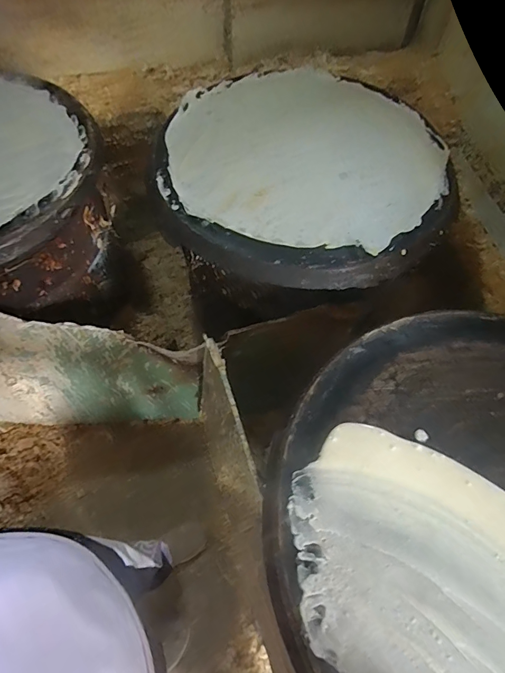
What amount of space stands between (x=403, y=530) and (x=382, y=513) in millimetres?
29

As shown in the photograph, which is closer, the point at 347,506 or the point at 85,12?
the point at 347,506

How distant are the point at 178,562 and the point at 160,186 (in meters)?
0.96

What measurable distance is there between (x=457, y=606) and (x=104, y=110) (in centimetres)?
128.8

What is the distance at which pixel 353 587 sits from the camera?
45.6 cm

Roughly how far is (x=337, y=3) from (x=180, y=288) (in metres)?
0.90

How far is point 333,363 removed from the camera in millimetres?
608

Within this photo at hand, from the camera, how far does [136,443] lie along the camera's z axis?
1255mm

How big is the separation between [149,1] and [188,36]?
12.2 centimetres

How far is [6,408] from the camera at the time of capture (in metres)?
1.10

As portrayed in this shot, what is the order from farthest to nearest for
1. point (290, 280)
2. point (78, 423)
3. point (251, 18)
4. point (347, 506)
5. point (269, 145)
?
point (78, 423), point (251, 18), point (269, 145), point (290, 280), point (347, 506)

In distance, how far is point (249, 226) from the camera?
71.1 centimetres

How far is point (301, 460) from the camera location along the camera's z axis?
530 millimetres

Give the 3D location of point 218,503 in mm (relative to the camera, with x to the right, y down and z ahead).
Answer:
(-101, 494, 1160)

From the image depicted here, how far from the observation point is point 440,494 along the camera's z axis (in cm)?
49.8

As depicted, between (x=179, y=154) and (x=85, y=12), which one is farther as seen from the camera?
(x=85, y=12)

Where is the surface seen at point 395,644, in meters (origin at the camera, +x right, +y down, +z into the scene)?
(0.155, 0.334, 0.427)

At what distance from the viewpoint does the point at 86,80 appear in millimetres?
1087

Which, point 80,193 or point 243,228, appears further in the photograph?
point 80,193

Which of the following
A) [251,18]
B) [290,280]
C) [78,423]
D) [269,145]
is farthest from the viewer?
[78,423]

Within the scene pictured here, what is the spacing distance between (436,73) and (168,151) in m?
0.79

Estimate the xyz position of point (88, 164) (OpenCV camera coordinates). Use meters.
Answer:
(-0.336, -0.353, 0.806)

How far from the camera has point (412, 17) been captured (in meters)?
1.13
